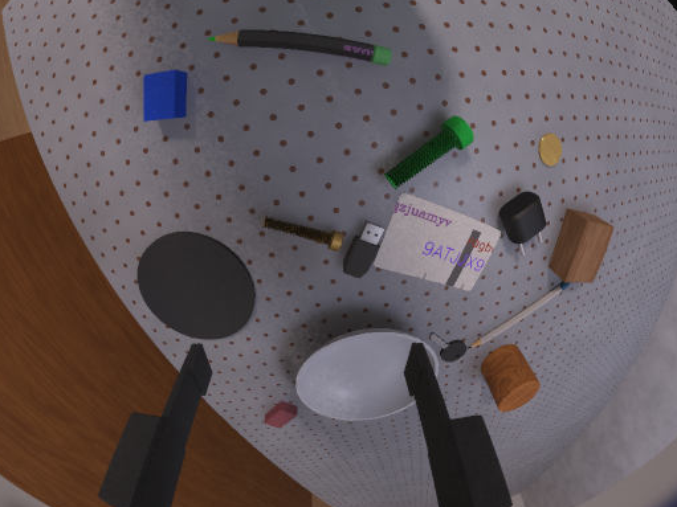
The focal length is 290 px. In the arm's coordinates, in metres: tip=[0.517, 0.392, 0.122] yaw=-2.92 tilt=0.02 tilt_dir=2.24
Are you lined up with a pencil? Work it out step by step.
Pencil: pixel (308, 44)
Going straight down, the gripper lands at: (308, 272)
Gap right in the picture: about 0.003 m
Gap up in the picture: about 0.141 m
Picture right, in the arm's axes = (cos(yaw), sin(yaw)) = (cos(-2.92), sin(-2.92)) = (-0.976, -0.220)
Picture up, in the arm's axes = (-sin(yaw), cos(yaw)) = (0.220, -0.976)
Move = gap right * picture right + gap up * picture up = 0.003 * (-0.976, -0.220) + 0.141 * (0.220, -0.976) = (0.028, -0.138) m
Goal = tip + move = (0.517, 0.392) + (0.028, -0.138) = (0.545, 0.254) m
Distance to move = sqrt(0.028^2 + (-0.138)^2) = 0.141 m
Lined up (within 0.02 m)? 0.141 >= 0.02, so no
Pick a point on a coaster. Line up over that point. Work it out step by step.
Coaster: pixel (196, 285)
Going straight down, the gripper lands at: (308, 272)
Gap right in the picture: about -0.080 m
Gap up in the picture: about -0.006 m
Picture right, in the arm's axes = (cos(yaw), sin(yaw)) = (cos(-2.92), sin(-2.92)) = (-0.976, -0.220)
Picture up, in the arm's axes = (-sin(yaw), cos(yaw)) = (0.220, -0.976)
Move = gap right * picture right + gap up * picture up = -0.080 * (-0.976, -0.220) + (-0.006) * (0.220, -0.976) = (0.077, 0.023) m
Goal = tip + move = (0.517, 0.392) + (0.077, 0.023) = (0.594, 0.415) m
Distance to move = sqrt(0.077^2 + 0.023^2) = 0.080 m
Already lined up (within 0.02 m)? 0.080 >= 0.02, so no
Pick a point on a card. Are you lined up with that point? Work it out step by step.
Card: pixel (435, 244)
Going straight down, the gripper lands at: (308, 272)
Gap right in the picture: about 0.086 m
Gap up in the picture: about 0.022 m
Picture right, in the arm's axes = (cos(yaw), sin(yaw)) = (cos(-2.92), sin(-2.92)) = (-0.976, -0.220)
Picture up, in the arm's axes = (-sin(yaw), cos(yaw)) = (0.220, -0.976)
Move = gap right * picture right + gap up * picture up = 0.086 * (-0.976, -0.220) + 0.022 * (0.220, -0.976) = (-0.079, -0.040) m
Goal = tip + move = (0.517, 0.392) + (-0.079, -0.040) = (0.438, 0.352) m
Distance to move = sqrt((-0.079)^2 + (-0.040)^2) = 0.089 m
Lined up (within 0.02 m)? 0.089 >= 0.02, so no
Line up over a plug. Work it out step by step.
Plug: pixel (363, 250)
Going straight down, the gripper lands at: (308, 272)
Gap right in the picture: about 0.035 m
Gap up in the picture: about 0.020 m
Picture right, in the arm's axes = (cos(yaw), sin(yaw)) = (cos(-2.92), sin(-2.92)) = (-0.976, -0.220)
Picture up, in the arm's axes = (-sin(yaw), cos(yaw)) = (0.220, -0.976)
Move = gap right * picture right + gap up * picture up = 0.035 * (-0.976, -0.220) + 0.020 * (0.220, -0.976) = (-0.030, -0.027) m
Goal = tip + move = (0.517, 0.392) + (-0.030, -0.027) = (0.487, 0.365) m
Distance to move = sqrt((-0.030)^2 + (-0.027)^2) = 0.040 m
Already lined up (within 0.02 m)? 0.040 >= 0.02, so no
